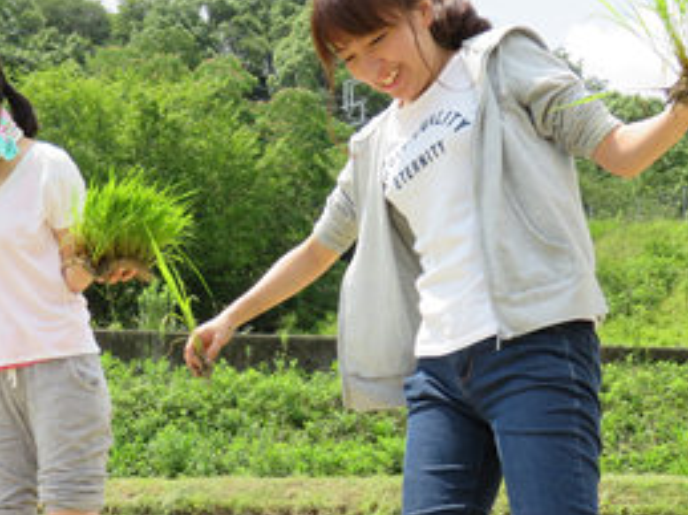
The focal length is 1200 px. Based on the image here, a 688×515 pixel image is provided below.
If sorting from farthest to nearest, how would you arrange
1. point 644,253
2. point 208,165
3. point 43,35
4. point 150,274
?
1. point 43,35
2. point 208,165
3. point 644,253
4. point 150,274

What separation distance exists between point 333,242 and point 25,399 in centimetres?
104

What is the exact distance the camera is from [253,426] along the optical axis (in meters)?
11.3

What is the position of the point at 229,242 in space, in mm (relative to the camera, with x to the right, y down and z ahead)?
(-3279, -421, 34445)

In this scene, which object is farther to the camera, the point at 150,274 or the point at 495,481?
the point at 150,274

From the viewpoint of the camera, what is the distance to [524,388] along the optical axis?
234 centimetres

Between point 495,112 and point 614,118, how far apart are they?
231 millimetres

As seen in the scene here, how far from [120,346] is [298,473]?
537 cm

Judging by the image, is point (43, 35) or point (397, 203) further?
point (43, 35)

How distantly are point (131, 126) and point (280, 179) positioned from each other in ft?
15.6

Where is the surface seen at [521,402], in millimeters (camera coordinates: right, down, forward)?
(334, 277, 2340)

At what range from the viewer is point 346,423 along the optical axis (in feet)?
37.3

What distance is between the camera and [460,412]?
2519 mm

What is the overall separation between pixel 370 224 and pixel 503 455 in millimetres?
683

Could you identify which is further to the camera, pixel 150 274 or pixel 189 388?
pixel 189 388

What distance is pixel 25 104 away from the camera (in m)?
3.71

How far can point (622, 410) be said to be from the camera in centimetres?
1156

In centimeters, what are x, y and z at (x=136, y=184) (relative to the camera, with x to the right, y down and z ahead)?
(-57, -20, 329)

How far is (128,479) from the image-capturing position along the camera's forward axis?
971 centimetres

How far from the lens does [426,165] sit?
258 centimetres

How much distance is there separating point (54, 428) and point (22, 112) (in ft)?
3.38

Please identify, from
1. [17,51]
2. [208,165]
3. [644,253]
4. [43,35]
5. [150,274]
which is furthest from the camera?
[43,35]

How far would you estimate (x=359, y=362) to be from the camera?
8.95ft
